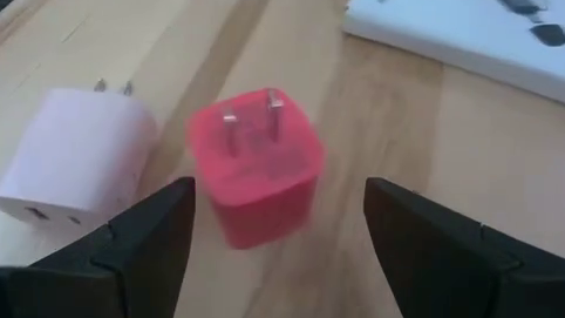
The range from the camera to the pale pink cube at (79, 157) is 12.0 cm.
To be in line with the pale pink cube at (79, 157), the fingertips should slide 6.3 cm to the left.
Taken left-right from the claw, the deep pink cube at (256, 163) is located 0.7 cm to the left.
